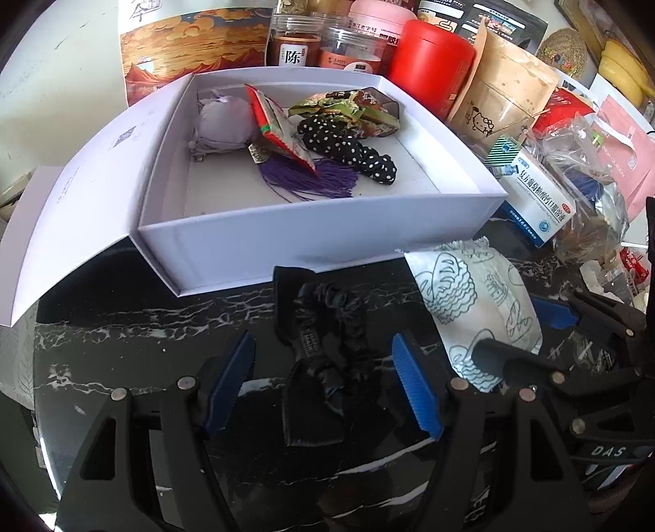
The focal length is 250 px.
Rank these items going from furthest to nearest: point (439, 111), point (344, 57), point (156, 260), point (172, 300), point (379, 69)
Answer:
1. point (439, 111)
2. point (379, 69)
3. point (344, 57)
4. point (172, 300)
5. point (156, 260)

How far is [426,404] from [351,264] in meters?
0.100

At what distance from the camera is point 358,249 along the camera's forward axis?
0.144m

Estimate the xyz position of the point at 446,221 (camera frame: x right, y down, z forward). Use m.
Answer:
(0.079, -0.027, 0.147)

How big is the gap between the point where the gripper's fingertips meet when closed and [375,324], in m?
0.033

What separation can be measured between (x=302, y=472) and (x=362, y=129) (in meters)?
0.266

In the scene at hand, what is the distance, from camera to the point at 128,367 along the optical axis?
0.330ft

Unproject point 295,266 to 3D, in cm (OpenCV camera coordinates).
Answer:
(-1.6, 0.2, 14.1)

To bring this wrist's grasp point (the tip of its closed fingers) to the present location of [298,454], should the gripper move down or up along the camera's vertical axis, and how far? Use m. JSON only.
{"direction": "down", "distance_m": 0.060}

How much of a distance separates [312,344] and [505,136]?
11.31 inches

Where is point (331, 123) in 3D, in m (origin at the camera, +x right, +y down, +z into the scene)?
(0.007, -0.125, 0.200)

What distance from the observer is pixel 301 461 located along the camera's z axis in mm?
96

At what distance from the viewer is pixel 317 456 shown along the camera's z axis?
99 millimetres

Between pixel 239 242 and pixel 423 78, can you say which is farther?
pixel 423 78

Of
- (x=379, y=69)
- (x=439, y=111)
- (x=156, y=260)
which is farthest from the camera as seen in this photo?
(x=439, y=111)

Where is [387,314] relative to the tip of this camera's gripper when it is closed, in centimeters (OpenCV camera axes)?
(3.9, -0.4, 1.7)

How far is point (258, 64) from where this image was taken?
0.730 feet

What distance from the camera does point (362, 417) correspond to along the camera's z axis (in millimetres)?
113

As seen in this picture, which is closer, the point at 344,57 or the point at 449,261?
the point at 449,261

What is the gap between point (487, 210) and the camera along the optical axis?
152 millimetres

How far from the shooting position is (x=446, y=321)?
0.127 metres

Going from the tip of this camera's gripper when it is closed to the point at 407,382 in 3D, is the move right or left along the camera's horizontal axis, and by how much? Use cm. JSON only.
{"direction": "right", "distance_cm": 3.5}

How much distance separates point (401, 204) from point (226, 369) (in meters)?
0.107

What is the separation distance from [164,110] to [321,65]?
0.218 m

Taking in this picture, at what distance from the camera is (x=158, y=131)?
0.115 meters

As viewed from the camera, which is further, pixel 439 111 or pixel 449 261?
pixel 439 111

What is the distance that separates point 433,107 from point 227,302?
1.113 ft
